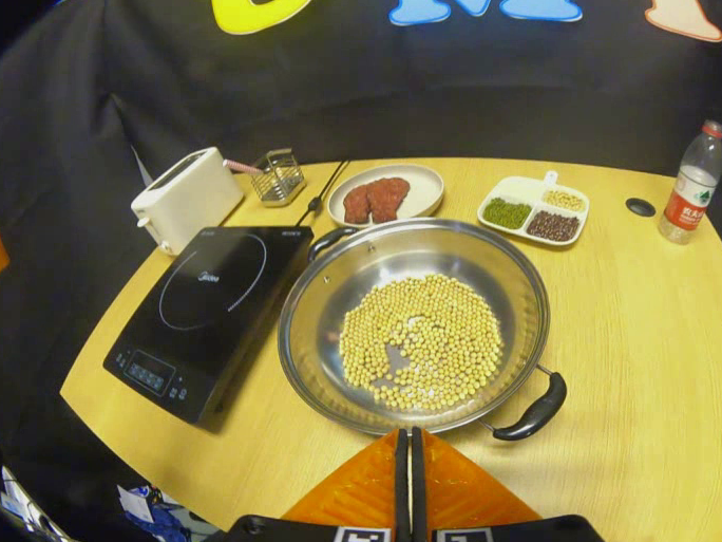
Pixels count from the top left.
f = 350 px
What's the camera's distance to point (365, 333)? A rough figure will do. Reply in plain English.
Point (365, 333) sits 37 cm from the camera.
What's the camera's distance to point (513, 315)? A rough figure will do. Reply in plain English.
Point (513, 315) sits 31 cm from the camera.
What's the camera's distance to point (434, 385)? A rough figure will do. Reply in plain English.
Point (434, 385) sits 31 cm from the camera.
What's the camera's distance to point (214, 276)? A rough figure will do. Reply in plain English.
Point (214, 276) sits 47 cm from the camera.
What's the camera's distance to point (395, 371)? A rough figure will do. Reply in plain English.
Point (395, 371) sits 33 cm from the camera.
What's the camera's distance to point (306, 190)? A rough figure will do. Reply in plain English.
Point (306, 190) sits 70 cm from the camera.
